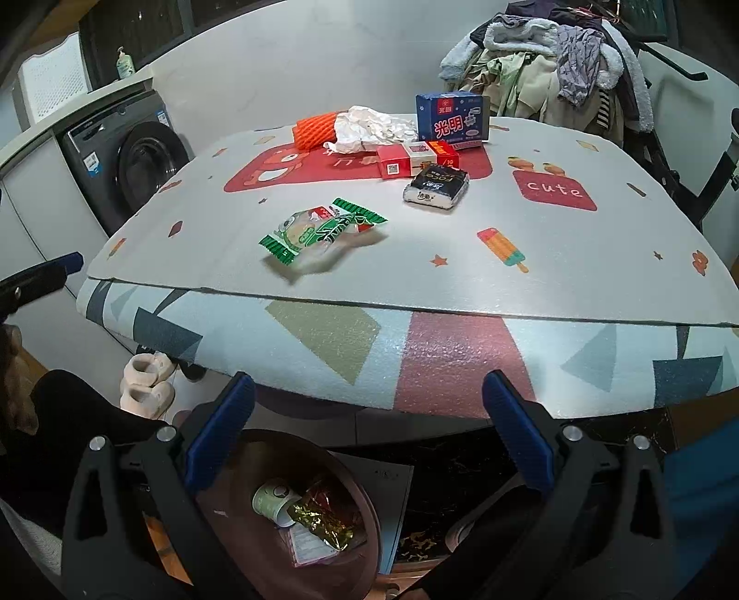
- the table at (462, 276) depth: 19 cm
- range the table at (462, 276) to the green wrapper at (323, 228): 11 cm
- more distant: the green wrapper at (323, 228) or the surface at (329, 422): The surface at (329, 422)
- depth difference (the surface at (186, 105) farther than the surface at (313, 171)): 56 cm
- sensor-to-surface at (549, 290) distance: 17 cm
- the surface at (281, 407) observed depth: 51 cm
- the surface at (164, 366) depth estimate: 74 cm
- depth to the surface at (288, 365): 17 cm
